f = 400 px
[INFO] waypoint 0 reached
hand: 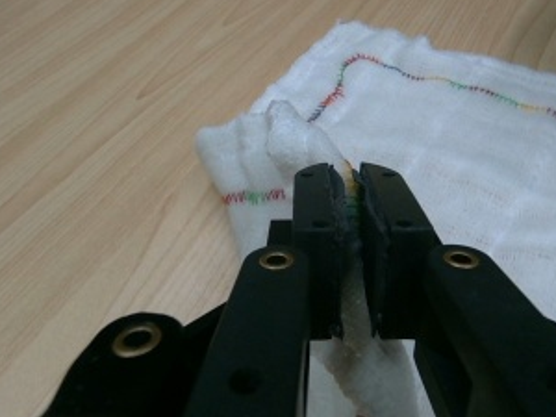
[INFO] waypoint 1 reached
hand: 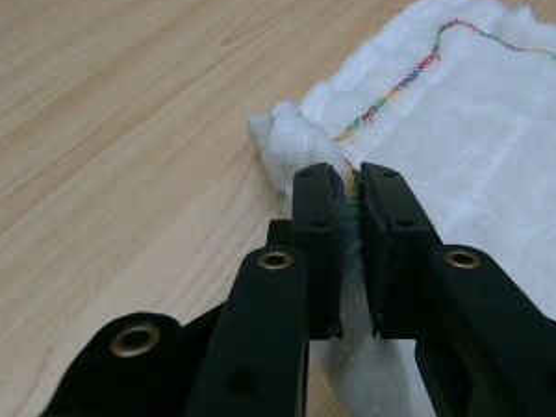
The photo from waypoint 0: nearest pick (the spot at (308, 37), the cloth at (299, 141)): The cloth at (299, 141)
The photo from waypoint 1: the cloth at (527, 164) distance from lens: 159mm
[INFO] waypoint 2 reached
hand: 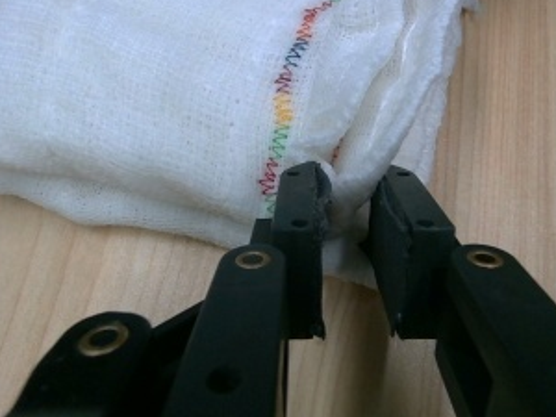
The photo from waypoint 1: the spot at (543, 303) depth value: 134mm
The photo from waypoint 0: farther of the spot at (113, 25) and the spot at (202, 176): The spot at (113, 25)
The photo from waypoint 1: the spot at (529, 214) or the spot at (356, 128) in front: The spot at (529, 214)
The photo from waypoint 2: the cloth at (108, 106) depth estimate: 107mm
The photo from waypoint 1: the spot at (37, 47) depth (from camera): 237mm
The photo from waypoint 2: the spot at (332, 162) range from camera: 98mm
